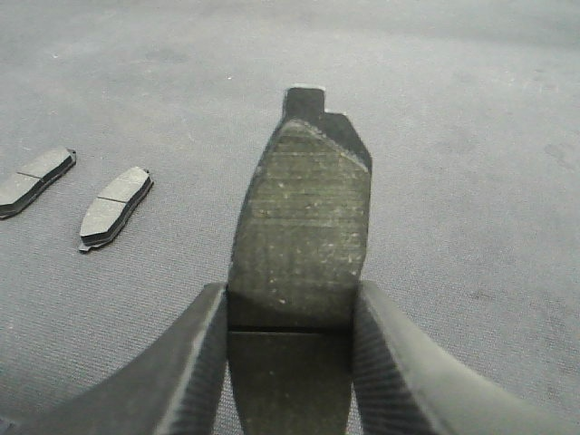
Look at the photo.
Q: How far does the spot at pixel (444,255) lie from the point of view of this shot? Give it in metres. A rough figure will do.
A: 0.40 metres
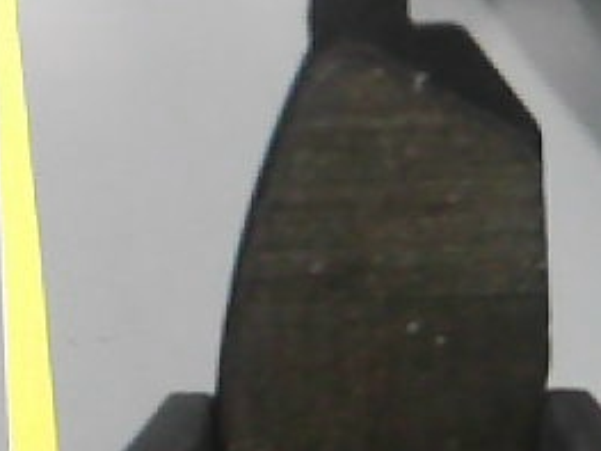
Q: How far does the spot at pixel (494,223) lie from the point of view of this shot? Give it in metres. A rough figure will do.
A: 0.11 metres
